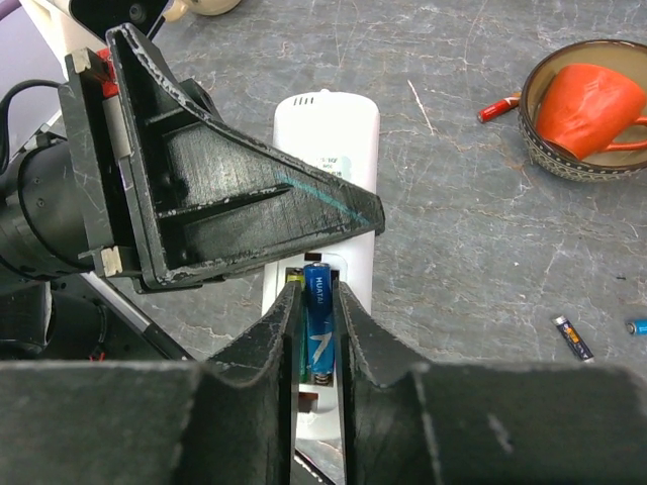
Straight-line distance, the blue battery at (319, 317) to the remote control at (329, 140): 7 centimeters.
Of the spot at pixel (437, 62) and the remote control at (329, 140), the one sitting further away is the spot at pixel (437, 62).
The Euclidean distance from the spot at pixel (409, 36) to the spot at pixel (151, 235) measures 38 centimeters.
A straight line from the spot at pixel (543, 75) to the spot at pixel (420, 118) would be 11 centimeters long.
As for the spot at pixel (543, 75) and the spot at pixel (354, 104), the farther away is the spot at pixel (543, 75).
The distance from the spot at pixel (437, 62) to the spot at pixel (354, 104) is 28 centimeters.
